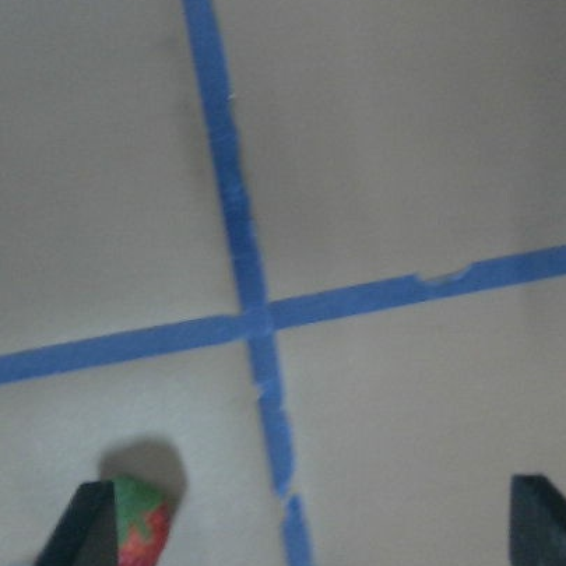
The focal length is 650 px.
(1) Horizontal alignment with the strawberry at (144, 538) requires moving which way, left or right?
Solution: left
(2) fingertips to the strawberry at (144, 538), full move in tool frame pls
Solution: left: 4.8 cm / down: 3.3 cm / forward: 3.8 cm
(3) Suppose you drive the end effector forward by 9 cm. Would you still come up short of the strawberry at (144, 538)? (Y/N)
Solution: N
